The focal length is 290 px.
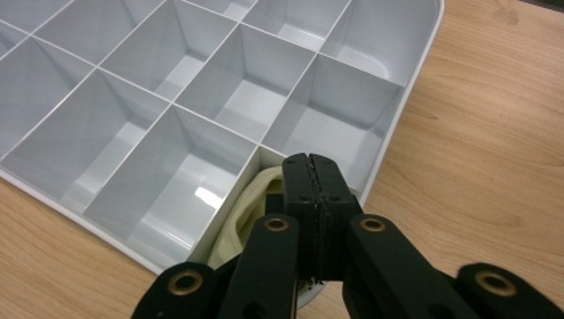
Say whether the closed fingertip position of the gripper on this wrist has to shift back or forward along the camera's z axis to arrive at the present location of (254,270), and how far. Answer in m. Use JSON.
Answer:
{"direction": "back", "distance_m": 0.058}

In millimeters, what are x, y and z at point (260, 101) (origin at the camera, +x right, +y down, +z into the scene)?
(-18, -48, 241)

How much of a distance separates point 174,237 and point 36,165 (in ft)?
0.316

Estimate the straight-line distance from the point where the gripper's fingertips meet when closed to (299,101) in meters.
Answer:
0.106

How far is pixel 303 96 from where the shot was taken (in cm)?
21.0

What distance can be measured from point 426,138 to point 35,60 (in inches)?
11.93

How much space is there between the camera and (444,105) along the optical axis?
0.802ft

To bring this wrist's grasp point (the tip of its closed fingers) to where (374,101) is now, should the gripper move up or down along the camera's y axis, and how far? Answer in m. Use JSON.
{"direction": "up", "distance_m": 0.047}

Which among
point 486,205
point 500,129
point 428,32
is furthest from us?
point 500,129

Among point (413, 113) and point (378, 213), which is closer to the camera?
point (378, 213)

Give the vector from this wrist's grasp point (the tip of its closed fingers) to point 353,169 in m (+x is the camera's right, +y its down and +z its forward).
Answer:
(0.044, 0.001, 0.101)

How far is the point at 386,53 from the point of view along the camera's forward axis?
24.5 cm

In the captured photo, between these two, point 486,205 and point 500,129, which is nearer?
point 486,205

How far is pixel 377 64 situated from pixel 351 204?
0.704 feet

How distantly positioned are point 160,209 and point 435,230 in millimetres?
193

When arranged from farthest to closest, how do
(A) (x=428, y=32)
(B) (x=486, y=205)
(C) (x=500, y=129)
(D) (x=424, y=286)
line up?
1. (C) (x=500, y=129)
2. (B) (x=486, y=205)
3. (A) (x=428, y=32)
4. (D) (x=424, y=286)

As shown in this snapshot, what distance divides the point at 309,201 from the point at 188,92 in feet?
0.449

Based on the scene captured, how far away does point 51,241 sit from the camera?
197 millimetres

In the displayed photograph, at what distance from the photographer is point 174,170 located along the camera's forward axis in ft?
0.700

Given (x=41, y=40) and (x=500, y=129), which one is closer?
(x=41, y=40)

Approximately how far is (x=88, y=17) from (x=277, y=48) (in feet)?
0.522

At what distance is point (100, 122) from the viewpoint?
0.691ft

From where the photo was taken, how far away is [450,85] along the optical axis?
9.98 inches

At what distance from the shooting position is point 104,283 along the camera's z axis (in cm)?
18.5

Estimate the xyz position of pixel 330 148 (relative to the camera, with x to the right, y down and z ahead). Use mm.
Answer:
(38, -8, 223)

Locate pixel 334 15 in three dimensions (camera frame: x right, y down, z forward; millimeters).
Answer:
(45, -123, 246)

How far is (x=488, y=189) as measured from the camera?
21.2cm
